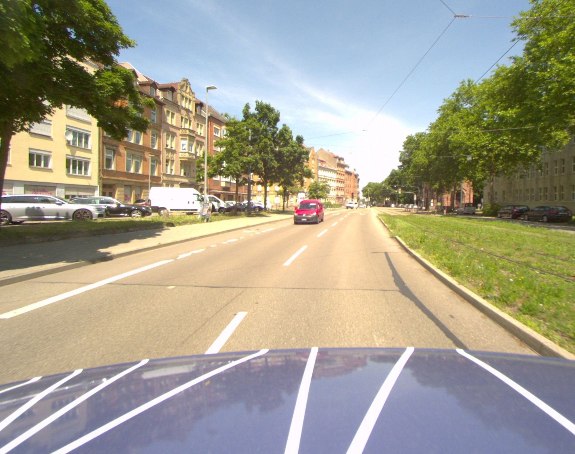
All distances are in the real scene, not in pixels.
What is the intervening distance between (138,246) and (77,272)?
3.08 meters

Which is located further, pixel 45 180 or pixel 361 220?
pixel 45 180

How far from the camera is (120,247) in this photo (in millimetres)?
10446

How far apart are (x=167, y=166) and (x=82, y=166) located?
1266 cm

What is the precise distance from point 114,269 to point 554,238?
15.3 metres

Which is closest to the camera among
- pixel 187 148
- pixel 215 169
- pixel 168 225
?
pixel 168 225

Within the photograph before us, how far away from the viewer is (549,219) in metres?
20.9

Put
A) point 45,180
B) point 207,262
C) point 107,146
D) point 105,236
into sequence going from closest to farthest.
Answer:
point 207,262
point 105,236
point 45,180
point 107,146

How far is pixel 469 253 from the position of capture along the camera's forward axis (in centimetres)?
759

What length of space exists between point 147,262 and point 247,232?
756cm

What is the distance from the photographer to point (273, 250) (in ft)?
33.4

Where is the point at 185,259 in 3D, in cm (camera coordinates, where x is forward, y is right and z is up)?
(889, -298, -95)

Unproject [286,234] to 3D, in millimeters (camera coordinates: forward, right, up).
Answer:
(14873, 16, -367)

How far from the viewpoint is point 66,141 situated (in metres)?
27.8

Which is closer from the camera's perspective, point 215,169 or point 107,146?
point 215,169

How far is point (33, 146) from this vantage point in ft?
82.9

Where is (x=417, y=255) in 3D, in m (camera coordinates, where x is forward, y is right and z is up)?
(7.70, 3.69, -0.81)

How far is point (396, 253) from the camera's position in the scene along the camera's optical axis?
28.2ft

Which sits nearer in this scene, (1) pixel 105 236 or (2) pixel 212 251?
(2) pixel 212 251

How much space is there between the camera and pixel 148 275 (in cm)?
717

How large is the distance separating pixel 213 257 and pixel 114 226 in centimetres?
801

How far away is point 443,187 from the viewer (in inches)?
2790

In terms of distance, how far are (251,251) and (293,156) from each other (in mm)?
19999
